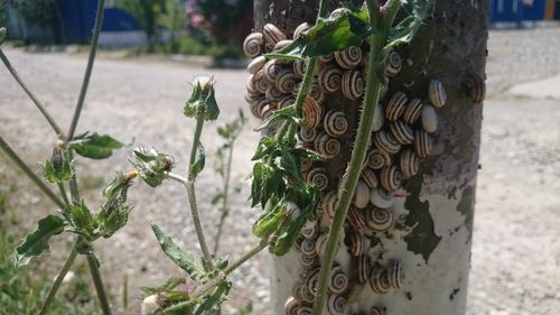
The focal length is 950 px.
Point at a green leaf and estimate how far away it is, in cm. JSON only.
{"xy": [327, 37], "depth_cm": 36.3}
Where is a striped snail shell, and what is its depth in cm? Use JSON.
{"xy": [310, 113], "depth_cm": 44.9}
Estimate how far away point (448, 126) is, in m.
0.460
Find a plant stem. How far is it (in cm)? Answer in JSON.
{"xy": [58, 281], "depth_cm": 46.2}
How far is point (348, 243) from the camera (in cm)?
47.1
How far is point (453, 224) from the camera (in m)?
0.481
